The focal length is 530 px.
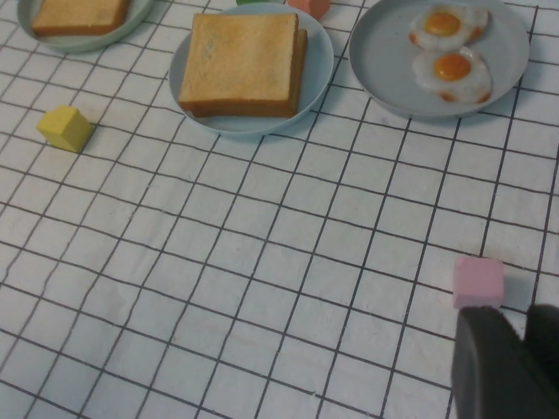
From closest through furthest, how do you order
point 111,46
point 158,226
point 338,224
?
point 338,224 → point 158,226 → point 111,46

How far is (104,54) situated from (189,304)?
35.9 centimetres

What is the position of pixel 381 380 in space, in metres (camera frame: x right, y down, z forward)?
(0.084, 0.141, 0.430)

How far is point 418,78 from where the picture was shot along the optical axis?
56.6cm

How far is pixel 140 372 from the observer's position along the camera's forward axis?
47.1 cm

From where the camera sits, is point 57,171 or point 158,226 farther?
point 57,171

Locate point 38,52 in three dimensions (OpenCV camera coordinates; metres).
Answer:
(-0.307, -0.201, 0.694)

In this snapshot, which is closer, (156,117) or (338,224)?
(338,224)

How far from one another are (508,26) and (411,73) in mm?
117

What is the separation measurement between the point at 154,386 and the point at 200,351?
4.8cm

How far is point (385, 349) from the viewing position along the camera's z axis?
44.1 centimetres

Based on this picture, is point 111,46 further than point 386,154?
Yes

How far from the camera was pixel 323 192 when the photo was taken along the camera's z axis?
52.6 centimetres

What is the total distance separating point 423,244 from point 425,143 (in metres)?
0.113

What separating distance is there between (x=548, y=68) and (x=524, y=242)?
20.8cm

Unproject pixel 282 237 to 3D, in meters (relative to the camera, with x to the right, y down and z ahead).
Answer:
(0.003, 0.027, 0.510)

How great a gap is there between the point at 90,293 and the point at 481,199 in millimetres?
384

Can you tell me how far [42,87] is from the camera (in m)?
0.663

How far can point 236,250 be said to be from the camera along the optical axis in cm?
51.1

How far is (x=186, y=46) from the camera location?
63.6cm

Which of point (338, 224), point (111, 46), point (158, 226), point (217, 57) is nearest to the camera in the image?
point (338, 224)

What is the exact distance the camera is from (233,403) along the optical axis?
44.4 cm

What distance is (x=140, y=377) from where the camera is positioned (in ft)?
1.536
